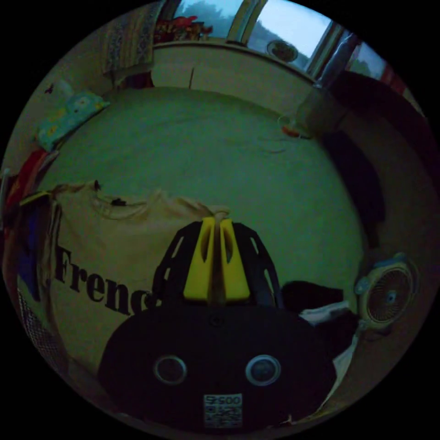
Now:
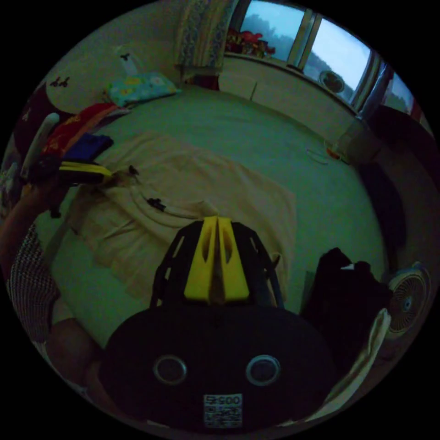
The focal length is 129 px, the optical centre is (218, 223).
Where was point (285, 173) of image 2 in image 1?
[225, 197]
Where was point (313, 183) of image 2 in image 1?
[264, 195]
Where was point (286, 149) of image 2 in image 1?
[228, 152]
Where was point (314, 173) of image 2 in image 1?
[267, 176]
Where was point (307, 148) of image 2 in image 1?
[257, 138]
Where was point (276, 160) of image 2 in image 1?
[213, 179]
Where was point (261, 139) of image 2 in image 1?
[193, 149]
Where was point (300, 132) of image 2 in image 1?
[249, 115]
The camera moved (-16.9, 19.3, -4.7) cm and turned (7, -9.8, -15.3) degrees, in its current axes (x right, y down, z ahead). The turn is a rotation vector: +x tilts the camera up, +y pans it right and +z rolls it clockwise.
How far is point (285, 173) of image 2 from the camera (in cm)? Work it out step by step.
In image 1: (225, 197)
Lens distortion: too large to triangulate
Depth ≈ 47.4 cm
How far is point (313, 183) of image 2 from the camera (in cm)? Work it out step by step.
In image 1: (264, 195)
Lens distortion: too large to triangulate
Depth ≈ 49.0 cm
